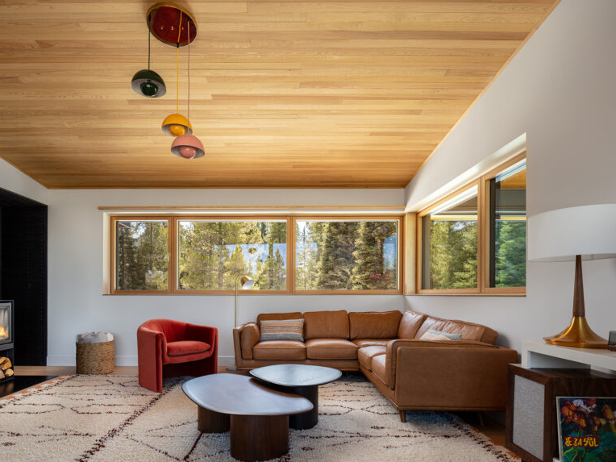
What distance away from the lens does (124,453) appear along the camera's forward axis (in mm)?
3021

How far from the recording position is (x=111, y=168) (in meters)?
5.89

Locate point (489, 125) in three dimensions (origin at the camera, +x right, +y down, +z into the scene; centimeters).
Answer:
(155, -90, 392)

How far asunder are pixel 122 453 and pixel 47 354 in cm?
411

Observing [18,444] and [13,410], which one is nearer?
[18,444]

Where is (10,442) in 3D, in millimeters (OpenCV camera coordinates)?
(-2160, 1531, 3223)

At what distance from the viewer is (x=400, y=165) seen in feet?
19.4

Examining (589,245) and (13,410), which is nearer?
(589,245)

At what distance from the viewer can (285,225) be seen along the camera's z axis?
685cm

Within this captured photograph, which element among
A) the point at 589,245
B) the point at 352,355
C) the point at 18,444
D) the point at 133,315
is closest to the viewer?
the point at 589,245

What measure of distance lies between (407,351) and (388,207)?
3.27m

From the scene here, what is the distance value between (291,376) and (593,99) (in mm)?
2917

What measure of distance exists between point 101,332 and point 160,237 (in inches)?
62.2

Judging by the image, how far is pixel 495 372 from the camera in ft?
11.6

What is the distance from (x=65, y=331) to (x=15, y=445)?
11.5 ft

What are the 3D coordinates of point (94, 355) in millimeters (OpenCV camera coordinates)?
(-2728, 1587, 5717)

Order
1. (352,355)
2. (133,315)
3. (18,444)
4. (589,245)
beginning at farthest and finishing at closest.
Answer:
(133,315)
(352,355)
(18,444)
(589,245)

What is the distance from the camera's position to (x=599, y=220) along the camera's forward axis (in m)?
2.10

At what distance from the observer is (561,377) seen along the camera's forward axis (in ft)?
7.54

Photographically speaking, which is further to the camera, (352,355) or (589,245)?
(352,355)

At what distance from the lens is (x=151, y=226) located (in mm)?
6791

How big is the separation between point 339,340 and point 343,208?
1.91 m

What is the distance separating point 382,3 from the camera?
10.4 feet
